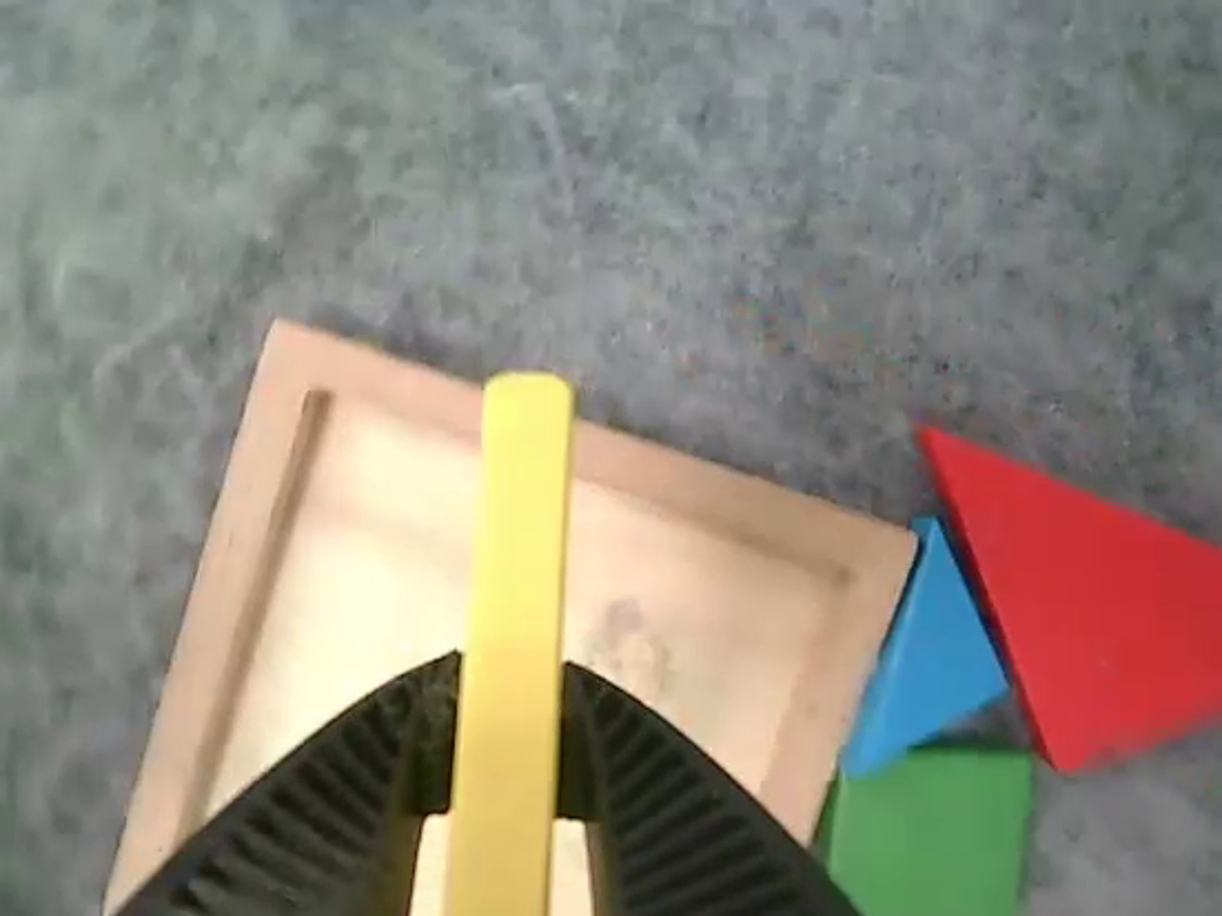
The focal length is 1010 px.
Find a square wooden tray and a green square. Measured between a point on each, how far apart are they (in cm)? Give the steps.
Square wooden tray: pixel (732, 597), depth ≈ 18.9 cm
Green square: pixel (923, 837), depth ≈ 18.5 cm
Offset across the image ≈ 5.5 cm
Depth offset = 18.9 − 18.5 = 0.4 cm
Distance = √(offset across the image² + depth offset²) = √(5.5² + 0.4²) = 5.5 cm
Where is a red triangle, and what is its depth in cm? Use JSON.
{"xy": [1125, 619], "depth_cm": 18.2}
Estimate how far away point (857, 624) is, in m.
0.183
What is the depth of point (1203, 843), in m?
0.191
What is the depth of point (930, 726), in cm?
18.1
